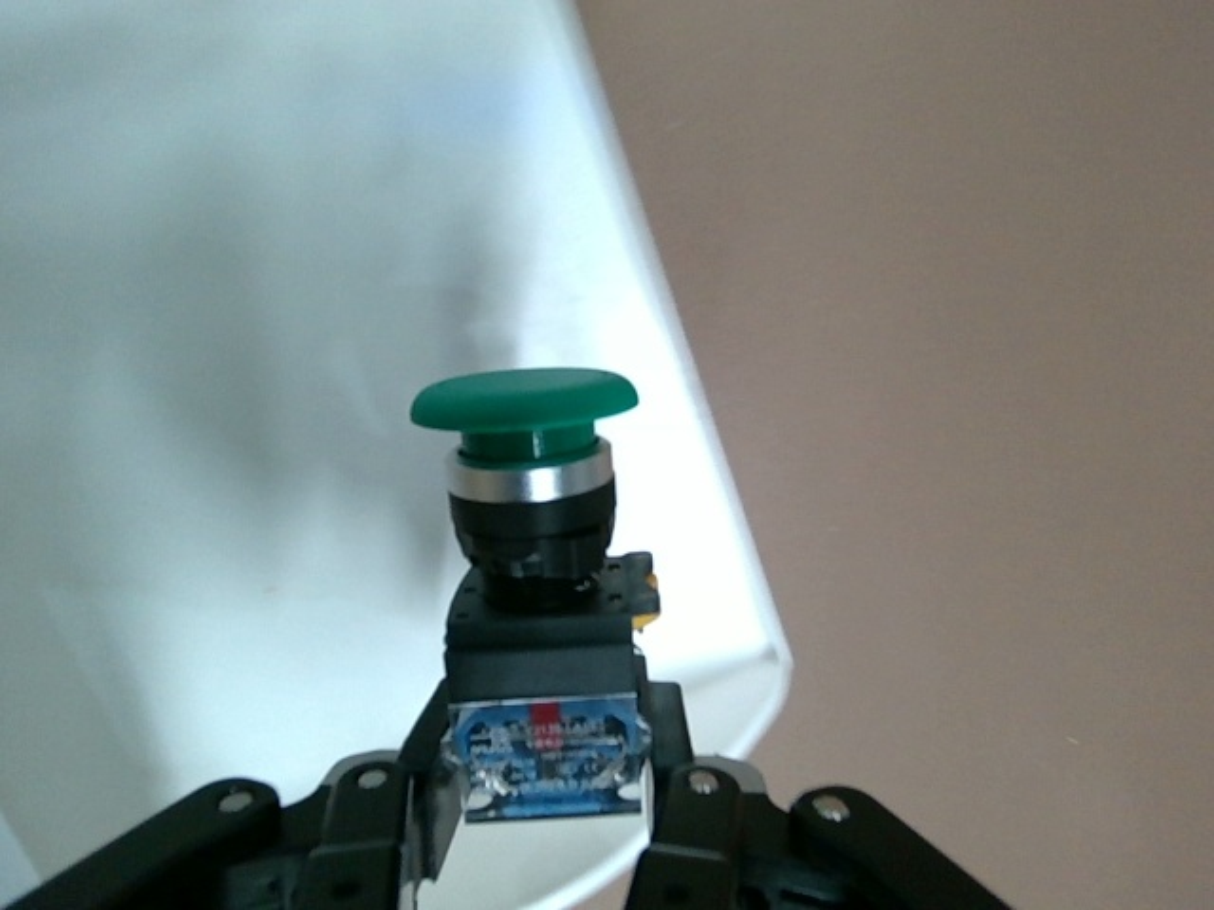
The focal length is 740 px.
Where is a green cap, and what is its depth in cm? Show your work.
Pixel: (516, 416)
Edge pixels: (420, 425), (628, 408)
Span in pixels = √((628 − 420)² + (425 − 408)²) = 209 px
Physical span ≈ 3.7 cm
Depth = focal length × physical span ÷ span in pixels = 740 × 3.7 ÷ 209 = 13.1 cm
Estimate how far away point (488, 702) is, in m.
0.124
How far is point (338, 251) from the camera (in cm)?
22.8
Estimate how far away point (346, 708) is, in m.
0.246
